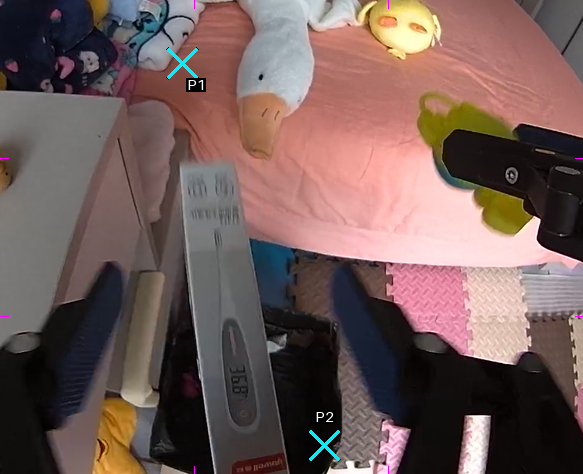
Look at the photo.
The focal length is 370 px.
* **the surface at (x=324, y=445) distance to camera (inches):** 25.7
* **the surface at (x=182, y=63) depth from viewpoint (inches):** 25.3
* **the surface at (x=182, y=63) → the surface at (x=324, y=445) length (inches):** 31.6
